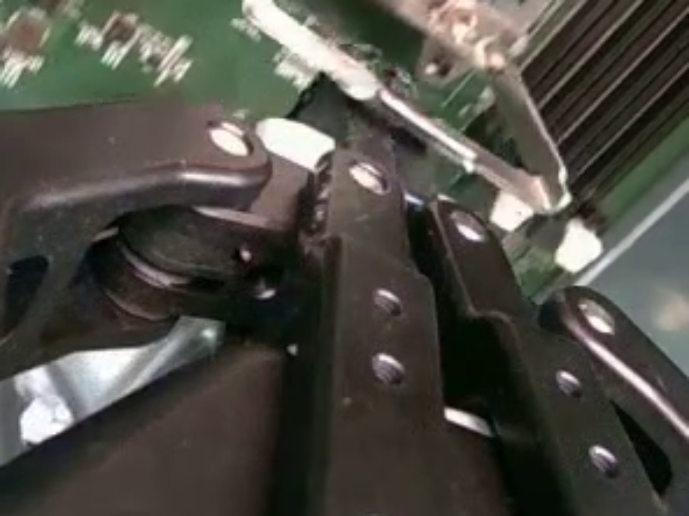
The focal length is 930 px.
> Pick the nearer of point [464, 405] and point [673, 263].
point [464, 405]
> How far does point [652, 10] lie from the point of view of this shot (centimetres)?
19.5 cm
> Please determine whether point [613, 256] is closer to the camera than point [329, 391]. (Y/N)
N
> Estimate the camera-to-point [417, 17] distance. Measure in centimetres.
18.9 cm
